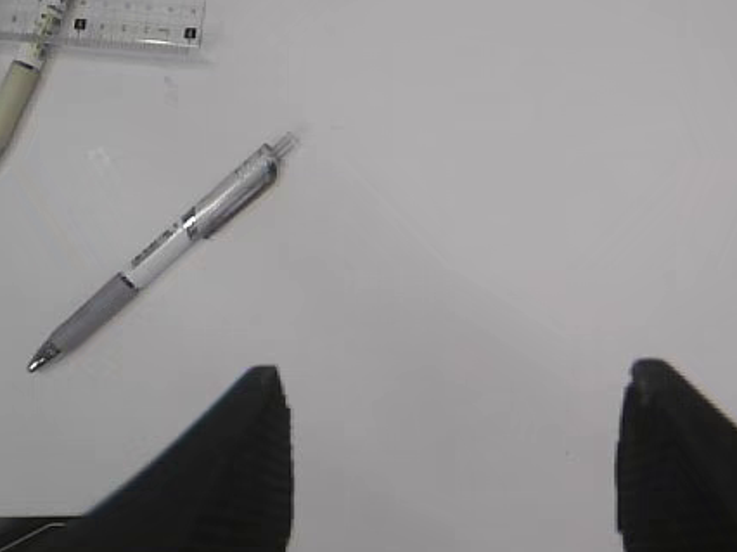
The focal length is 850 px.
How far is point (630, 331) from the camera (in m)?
0.38
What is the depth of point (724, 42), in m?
0.41
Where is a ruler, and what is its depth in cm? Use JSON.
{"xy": [128, 16], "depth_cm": 39.3}
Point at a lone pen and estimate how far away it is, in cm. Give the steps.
Pixel: (163, 251)
Opposite edges: (30, 371), (295, 140)
Size in the image = √((295 − 30)² + (371 − 140)²) = 352 px
Real size ≈ 15.0 cm
Depth = focal length × real size ÷ size in the image = 850 × 15.0 ÷ 352 = 36.2 cm
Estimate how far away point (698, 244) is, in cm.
38.8
